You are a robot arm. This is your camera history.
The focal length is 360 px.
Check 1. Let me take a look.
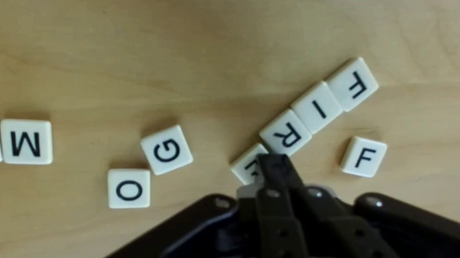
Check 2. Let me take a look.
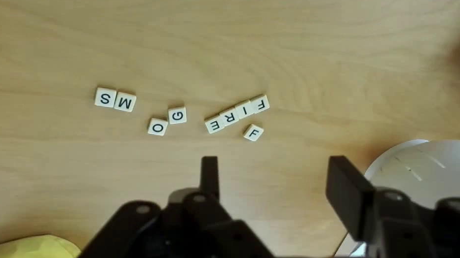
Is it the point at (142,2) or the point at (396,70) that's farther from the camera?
the point at (396,70)

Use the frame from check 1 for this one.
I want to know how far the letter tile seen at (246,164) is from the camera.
0.173 m

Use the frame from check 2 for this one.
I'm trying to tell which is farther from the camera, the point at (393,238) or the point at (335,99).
the point at (335,99)

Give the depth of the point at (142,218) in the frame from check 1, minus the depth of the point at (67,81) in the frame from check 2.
-0.163 m

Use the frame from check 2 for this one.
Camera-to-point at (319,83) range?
0.421 m

